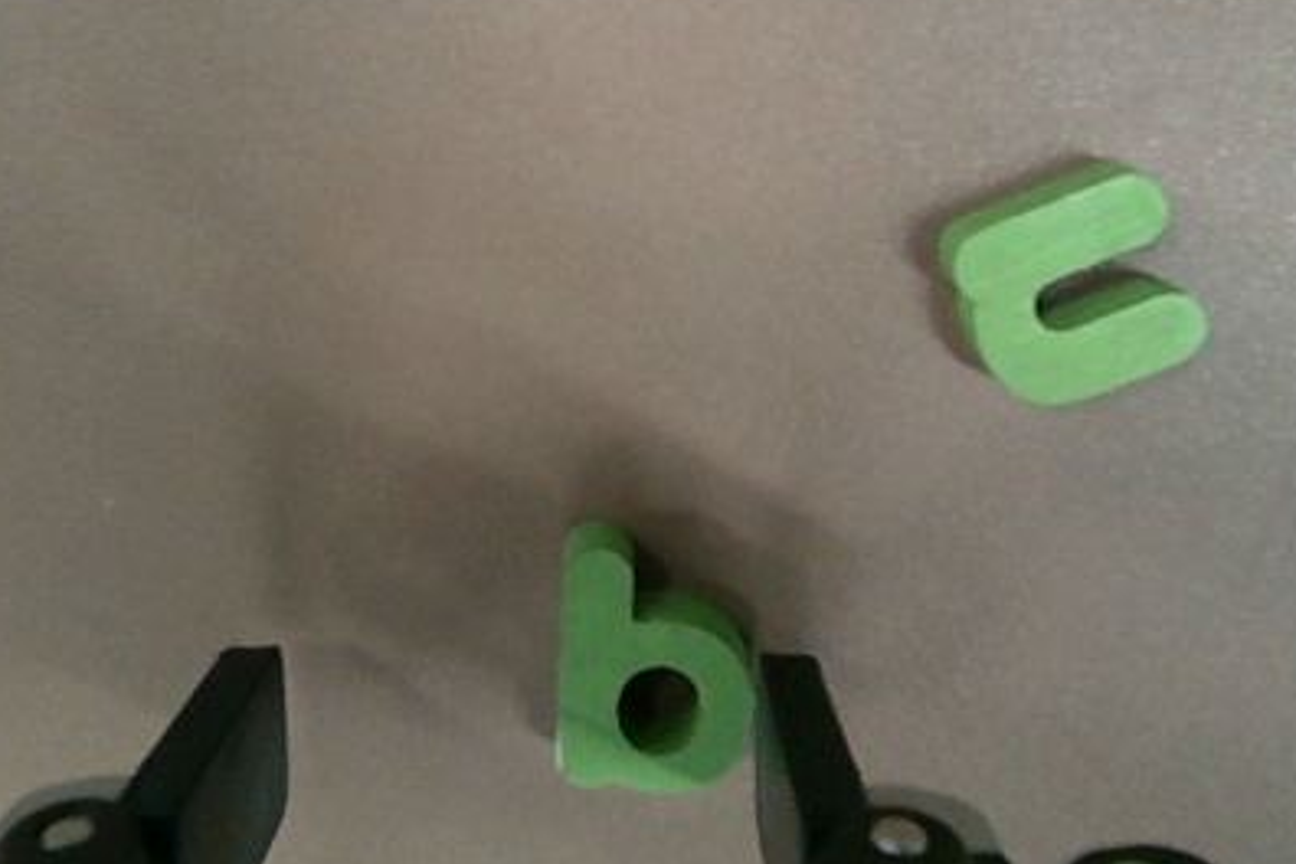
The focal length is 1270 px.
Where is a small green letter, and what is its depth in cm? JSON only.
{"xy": [633, 649], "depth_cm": 15.1}
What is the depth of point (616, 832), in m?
0.167
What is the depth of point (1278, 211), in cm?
14.5
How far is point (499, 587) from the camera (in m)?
0.159
